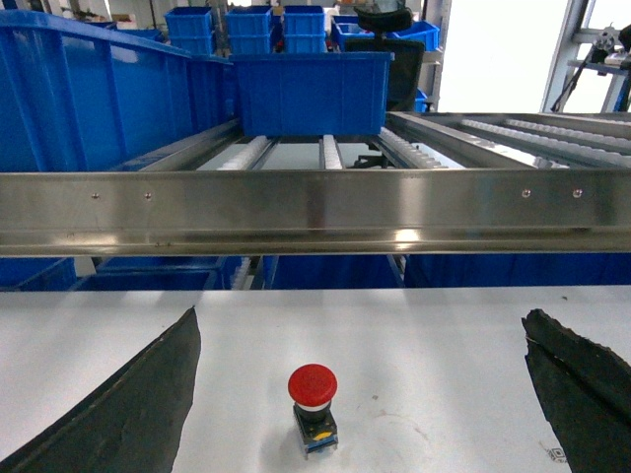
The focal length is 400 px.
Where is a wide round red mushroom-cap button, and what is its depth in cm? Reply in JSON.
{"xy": [312, 386], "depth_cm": 30.6}
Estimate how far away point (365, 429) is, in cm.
35.5
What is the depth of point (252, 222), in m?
0.433
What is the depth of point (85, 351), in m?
0.438
